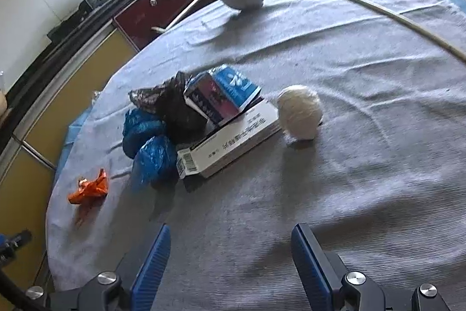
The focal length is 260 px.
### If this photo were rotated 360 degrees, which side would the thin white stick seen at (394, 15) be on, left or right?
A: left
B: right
B

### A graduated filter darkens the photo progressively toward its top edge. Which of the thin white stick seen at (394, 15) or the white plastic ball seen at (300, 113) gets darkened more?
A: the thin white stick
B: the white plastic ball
A

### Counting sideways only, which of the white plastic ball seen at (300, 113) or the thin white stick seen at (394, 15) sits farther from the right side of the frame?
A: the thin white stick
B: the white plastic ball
B

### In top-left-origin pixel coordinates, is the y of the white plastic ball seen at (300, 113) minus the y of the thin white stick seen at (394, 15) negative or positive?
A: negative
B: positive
B

